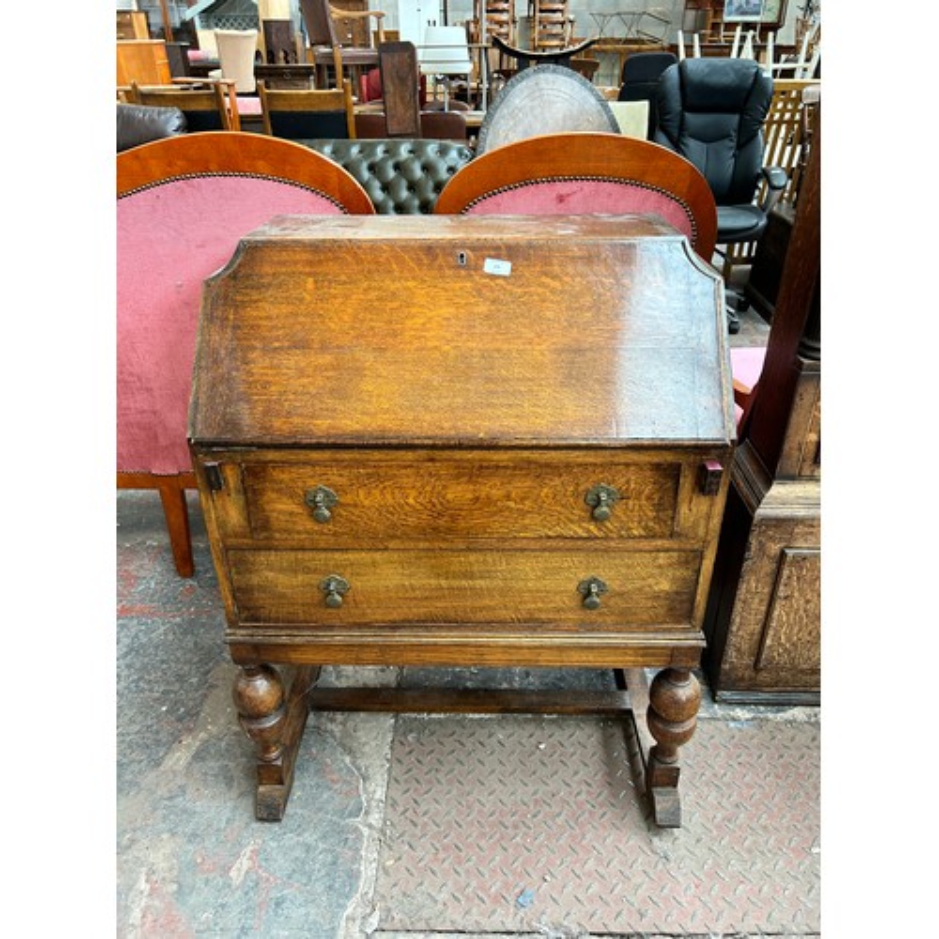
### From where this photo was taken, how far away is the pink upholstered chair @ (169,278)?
6.3 ft

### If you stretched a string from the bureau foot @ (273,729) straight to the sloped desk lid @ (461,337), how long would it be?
2.4 ft

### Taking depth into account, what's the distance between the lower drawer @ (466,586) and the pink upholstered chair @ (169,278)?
3.0 ft

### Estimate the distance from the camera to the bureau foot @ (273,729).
5.4 ft

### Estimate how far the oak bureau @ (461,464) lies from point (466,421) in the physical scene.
0.2 ft

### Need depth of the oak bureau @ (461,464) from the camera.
4.5 ft

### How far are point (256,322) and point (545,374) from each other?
1.4 ft

